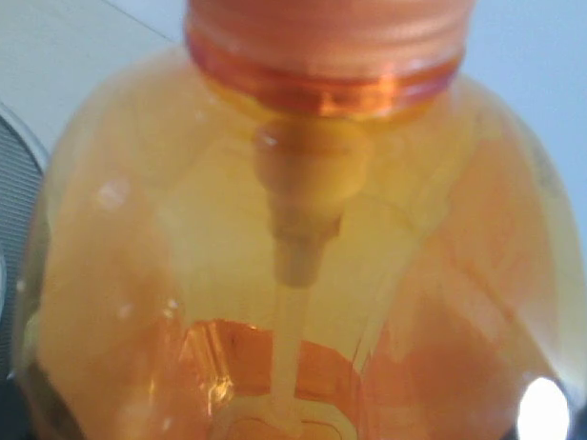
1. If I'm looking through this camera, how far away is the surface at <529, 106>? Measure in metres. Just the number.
0.366
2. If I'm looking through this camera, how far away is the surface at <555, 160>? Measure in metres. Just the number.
0.388
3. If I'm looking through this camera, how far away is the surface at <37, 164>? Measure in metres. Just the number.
0.220
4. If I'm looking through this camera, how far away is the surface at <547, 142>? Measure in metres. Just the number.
0.380
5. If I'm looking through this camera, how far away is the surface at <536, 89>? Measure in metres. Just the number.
0.356
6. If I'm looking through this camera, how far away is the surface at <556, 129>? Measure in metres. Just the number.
0.371
